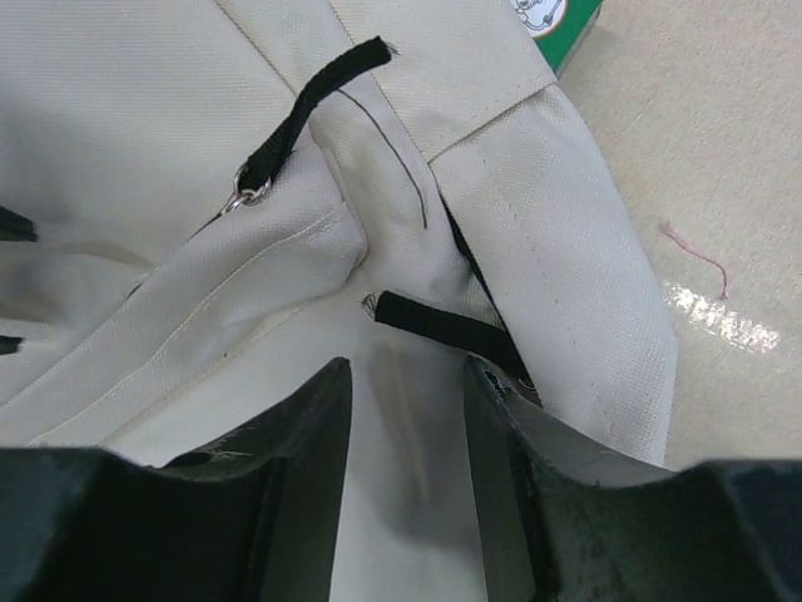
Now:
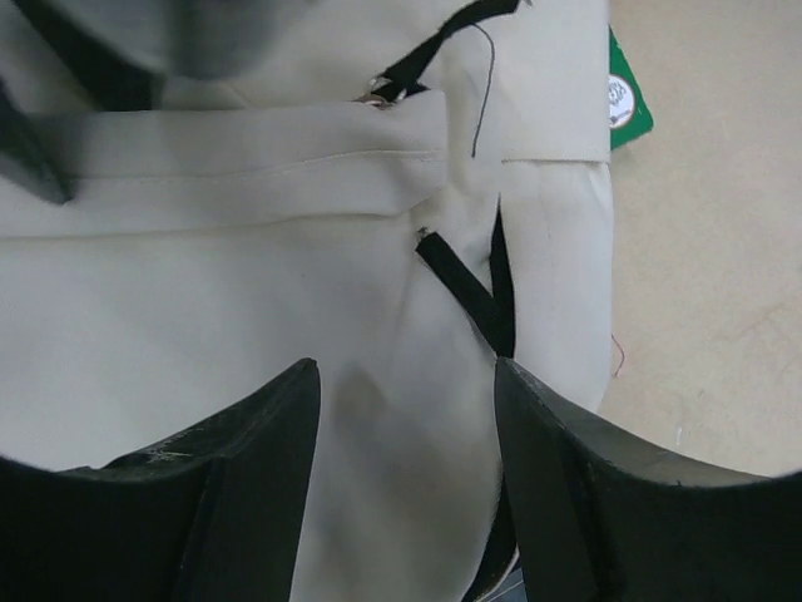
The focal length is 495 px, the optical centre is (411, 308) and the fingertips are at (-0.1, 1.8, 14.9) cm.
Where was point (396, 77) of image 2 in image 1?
[257, 166]
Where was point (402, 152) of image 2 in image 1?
[297, 234]
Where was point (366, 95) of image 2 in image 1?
[234, 195]
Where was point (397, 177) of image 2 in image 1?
[311, 256]
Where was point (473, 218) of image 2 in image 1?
[424, 244]
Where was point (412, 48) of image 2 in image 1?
[268, 136]
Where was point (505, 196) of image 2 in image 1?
[450, 198]
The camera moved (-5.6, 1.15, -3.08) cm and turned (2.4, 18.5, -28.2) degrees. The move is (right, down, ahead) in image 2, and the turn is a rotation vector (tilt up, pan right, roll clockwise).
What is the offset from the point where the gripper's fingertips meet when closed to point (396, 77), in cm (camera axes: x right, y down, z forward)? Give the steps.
Same point in image 1: (257, 166)
Lens distortion: small
Corrected for the turn = (257, 166) rotated by (-2.4, -18.5, 28.2) degrees = (165, 65)
Disparity in x = 165 − 396 = -231 px
Pixels from centre = 165 − 411 = -246 px
Depth = (focal length × move right − pixels from centre × move ahead) / disparity = (495 × (-5.6) − (-246) × (-3.08)) / (-231) = (-2772 − 757.68) / (-231) = -3529.68 / (-231) = 15.3 cm
Right of the camera = (x − centre x) × depth / focal length = (396 − 411) × 15.3 / 495 = -0.5 cm
Down from the camera = (y − centre y) × depth / focal length = (77 − 308) × 15.3 / 495 = -7.1 cm
Offset = (right, down, depth) − fingertips = (-0.5, -7.1, 15.3) − (-0.1, 1.8, 14.9) = (-0.4, -8.9, 0.4) cm
If I closed now, would that point be between the fingertips? no
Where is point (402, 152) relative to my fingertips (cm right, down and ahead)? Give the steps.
Same point in image 1: (297, 234)
Lens distortion: small
Corrected for the turn = (297, 234) rotated by (-2.4, -18.5, 28.2) degrees = (170, 155)
Disparity in x = 170 − 402 = -232 px
Pixels from centre = 170 − 411 = -241 px
Depth = (focal length × move right − pixels from centre × move ahead) / disparity = (495 × (-5.6) − (-241) × (-3.08)) / (-232) = (-2772 − 742.28) / (-232) = -3514.28 / (-232) = 15.1 cm
Right of the camera = (x − centre x) × depth / focal length = (402 − 411) × 15.1 / 495 = -0.3 cm
Down from the camera = (y − centre y) × depth / focal length = (152 − 308) × 15.1 / 495 = -4.8 cm
Offset = (right, down, depth) − fingertips = (-0.3, -4.8, 15.1) − (-0.1, 1.8, 14.9) = (-0.2, -6.6, 0.2) cm
If I closed now, would that point be between the fingertips? no
